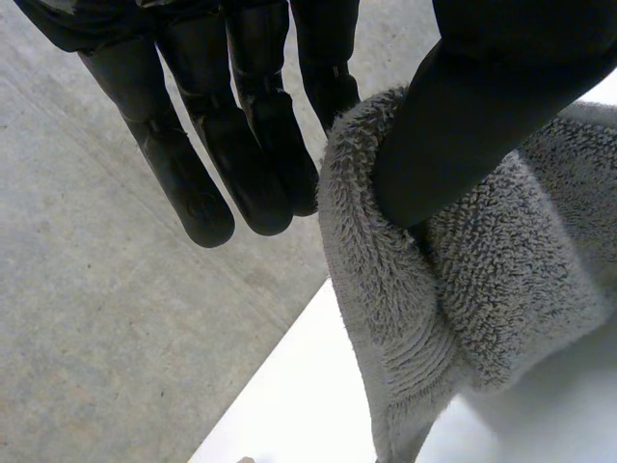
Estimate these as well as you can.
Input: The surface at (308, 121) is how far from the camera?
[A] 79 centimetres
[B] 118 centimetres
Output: [A]
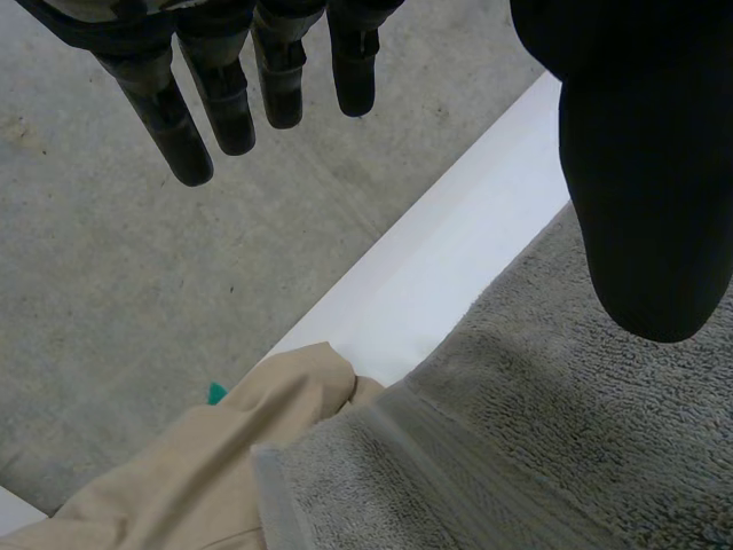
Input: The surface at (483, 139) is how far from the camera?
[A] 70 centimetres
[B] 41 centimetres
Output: [A]
